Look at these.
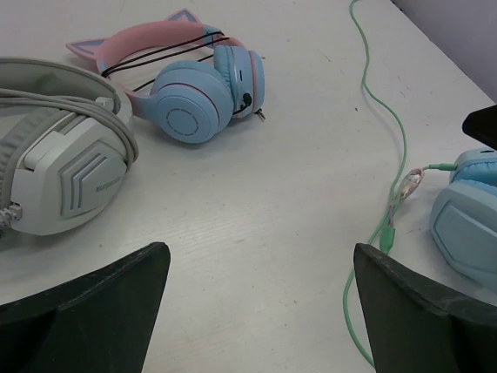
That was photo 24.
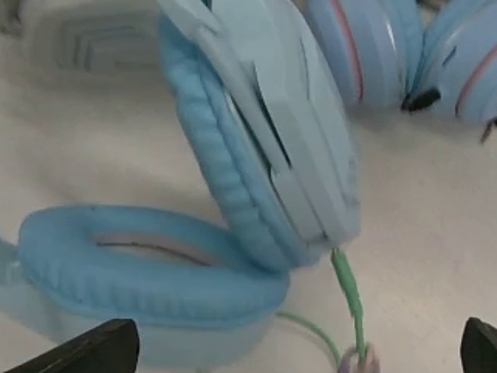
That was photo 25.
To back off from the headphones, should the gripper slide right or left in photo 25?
left
